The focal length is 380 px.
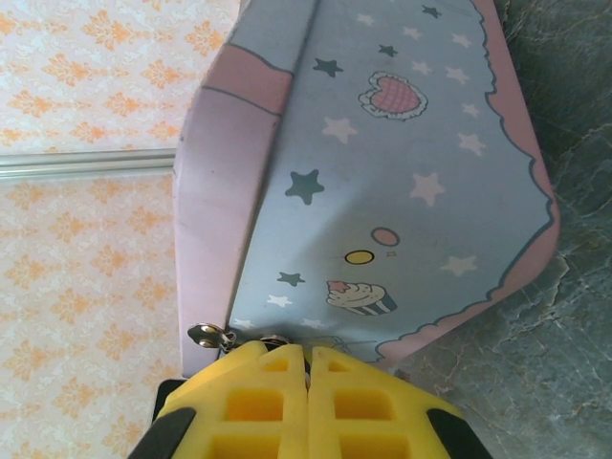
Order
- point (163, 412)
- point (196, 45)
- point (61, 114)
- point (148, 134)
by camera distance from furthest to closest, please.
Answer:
1. point (148, 134)
2. point (61, 114)
3. point (196, 45)
4. point (163, 412)

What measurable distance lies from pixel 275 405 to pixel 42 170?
2.519 feet

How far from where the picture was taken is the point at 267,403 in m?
0.073

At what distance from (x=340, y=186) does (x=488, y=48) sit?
0.223 feet

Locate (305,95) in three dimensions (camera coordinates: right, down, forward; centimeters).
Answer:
(-0.1, -2.6, 7.4)

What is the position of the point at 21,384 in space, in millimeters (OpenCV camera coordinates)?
(-432, 237, 555)

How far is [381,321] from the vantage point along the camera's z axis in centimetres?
10.0

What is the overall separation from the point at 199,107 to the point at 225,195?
16mm

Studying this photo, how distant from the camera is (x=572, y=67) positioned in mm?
118

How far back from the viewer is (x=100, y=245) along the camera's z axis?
2.175 ft

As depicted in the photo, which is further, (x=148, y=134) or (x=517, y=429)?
(x=148, y=134)

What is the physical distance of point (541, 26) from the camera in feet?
0.411

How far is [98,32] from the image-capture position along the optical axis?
478mm

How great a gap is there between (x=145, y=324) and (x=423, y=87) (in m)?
0.661

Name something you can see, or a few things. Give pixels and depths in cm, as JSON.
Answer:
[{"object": "hasp", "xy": [206, 334], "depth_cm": 11.3}]

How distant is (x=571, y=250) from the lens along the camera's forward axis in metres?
0.125

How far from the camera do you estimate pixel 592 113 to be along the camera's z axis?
0.374ft

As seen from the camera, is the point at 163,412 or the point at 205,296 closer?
the point at 163,412
